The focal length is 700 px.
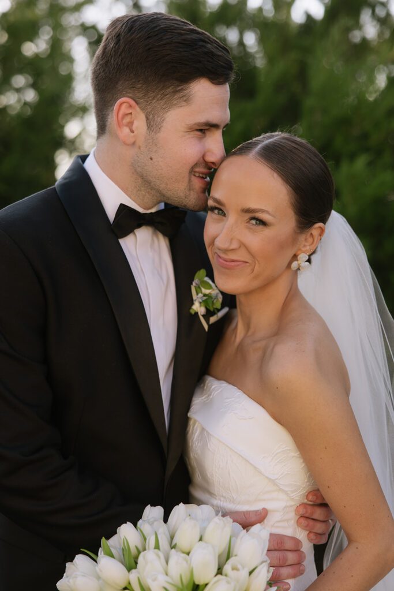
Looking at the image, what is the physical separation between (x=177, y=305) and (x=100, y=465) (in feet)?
2.43

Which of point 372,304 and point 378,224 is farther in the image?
point 378,224

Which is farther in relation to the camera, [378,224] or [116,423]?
[378,224]

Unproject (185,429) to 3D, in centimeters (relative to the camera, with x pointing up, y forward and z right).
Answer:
(-55, 286, -5)

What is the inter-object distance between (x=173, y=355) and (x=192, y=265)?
448 millimetres

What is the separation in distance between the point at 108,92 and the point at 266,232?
3.38ft

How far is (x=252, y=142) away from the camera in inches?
112

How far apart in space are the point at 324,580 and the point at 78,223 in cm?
161

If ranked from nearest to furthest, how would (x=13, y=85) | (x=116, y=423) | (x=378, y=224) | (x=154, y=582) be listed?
(x=154, y=582) → (x=116, y=423) → (x=378, y=224) → (x=13, y=85)

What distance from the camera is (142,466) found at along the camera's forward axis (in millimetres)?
2758

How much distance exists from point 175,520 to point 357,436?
0.74 metres

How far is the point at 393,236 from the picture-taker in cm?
471

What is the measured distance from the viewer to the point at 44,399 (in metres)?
2.57

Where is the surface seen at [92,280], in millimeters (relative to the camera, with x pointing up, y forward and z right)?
(59, 2705, -404)

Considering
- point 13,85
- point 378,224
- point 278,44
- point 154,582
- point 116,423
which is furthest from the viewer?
point 13,85

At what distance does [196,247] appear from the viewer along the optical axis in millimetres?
3250

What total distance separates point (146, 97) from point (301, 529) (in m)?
1.89

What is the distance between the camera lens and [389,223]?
15.6ft

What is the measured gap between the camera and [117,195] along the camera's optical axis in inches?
119

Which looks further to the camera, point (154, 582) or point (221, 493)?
point (221, 493)

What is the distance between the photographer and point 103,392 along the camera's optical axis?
266 centimetres

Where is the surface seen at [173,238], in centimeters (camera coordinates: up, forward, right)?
(26, 316, -10)

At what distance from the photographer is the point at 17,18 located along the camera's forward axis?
23.0 feet
